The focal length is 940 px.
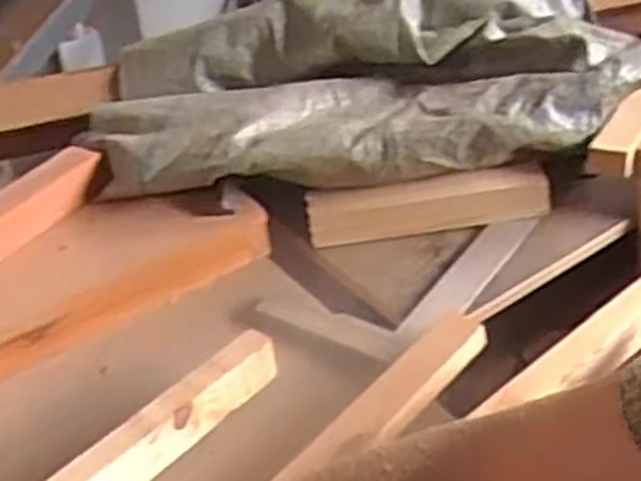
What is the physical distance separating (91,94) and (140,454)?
52.9 centimetres

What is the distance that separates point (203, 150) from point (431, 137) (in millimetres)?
229

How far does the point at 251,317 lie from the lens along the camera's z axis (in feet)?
2.845

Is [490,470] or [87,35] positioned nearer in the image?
[490,470]

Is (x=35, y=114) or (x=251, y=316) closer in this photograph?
(x=251, y=316)

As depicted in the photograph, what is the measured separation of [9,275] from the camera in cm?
86.6

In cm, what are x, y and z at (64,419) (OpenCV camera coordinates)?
(-22.6, 15.8, 83.9)

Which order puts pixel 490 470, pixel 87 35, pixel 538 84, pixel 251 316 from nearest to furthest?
pixel 490 470
pixel 251 316
pixel 538 84
pixel 87 35

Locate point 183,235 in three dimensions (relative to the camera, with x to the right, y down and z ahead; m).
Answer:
(-0.134, -0.005, 0.921)

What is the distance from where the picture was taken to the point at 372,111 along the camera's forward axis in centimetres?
103.4

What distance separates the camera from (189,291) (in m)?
0.914

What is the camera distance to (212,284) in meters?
0.924

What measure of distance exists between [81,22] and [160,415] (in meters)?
1.327

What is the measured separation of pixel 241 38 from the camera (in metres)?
1.091

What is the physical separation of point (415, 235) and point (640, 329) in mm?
254

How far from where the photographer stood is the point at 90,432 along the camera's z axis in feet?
2.773

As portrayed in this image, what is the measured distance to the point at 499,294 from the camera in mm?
889

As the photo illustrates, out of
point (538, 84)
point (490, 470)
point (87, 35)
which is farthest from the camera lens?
point (87, 35)

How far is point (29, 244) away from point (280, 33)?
0.400 m

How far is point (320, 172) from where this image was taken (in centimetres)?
93.7

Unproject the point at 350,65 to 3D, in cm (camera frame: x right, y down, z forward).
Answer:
(3.5, -20.2, 108.1)

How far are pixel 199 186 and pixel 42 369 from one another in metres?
0.232
